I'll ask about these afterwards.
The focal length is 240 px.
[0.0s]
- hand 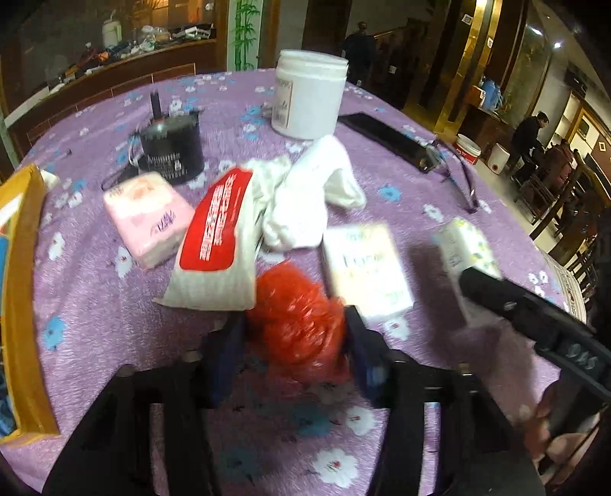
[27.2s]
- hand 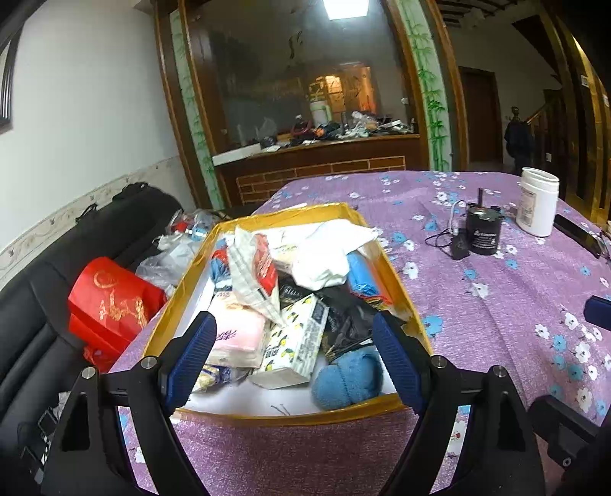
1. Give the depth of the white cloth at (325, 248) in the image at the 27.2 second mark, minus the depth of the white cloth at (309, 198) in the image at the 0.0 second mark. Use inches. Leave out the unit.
2.8
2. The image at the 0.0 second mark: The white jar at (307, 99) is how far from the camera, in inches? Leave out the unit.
8.8
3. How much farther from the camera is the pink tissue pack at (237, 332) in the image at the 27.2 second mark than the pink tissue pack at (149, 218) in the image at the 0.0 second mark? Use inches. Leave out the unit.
1.0
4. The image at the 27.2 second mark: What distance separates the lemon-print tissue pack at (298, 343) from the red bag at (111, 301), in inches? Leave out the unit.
25.0
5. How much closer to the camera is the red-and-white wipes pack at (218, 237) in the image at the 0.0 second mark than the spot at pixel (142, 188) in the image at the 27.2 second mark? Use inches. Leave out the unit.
40.5
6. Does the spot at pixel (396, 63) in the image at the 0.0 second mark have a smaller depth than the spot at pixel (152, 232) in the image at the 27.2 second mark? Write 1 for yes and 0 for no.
0
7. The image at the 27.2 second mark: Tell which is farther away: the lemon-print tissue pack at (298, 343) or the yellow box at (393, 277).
yellow box
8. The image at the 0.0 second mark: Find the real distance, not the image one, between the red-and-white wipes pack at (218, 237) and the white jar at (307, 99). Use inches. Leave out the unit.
7.7
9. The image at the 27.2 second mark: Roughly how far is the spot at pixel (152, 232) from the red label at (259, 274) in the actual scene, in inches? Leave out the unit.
45.3
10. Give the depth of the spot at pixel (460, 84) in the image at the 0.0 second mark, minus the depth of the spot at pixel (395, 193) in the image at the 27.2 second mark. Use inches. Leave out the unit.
27.7
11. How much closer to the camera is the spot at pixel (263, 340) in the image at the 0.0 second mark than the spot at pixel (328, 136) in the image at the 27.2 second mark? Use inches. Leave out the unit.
42.0
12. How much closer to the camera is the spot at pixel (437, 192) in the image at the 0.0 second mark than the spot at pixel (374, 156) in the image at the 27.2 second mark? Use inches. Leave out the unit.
34.1
